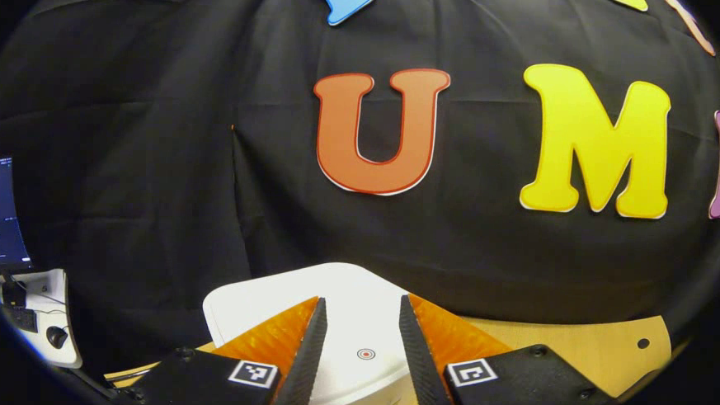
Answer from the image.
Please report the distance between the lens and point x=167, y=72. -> 19.0 in
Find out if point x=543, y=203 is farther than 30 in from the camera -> no
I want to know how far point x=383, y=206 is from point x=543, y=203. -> 12.2 in
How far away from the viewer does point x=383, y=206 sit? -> 20.8 in
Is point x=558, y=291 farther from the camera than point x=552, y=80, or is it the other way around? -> point x=558, y=291
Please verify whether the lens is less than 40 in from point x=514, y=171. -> yes
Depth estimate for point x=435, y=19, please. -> 16.3 in
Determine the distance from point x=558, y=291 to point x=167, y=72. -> 43.1 in
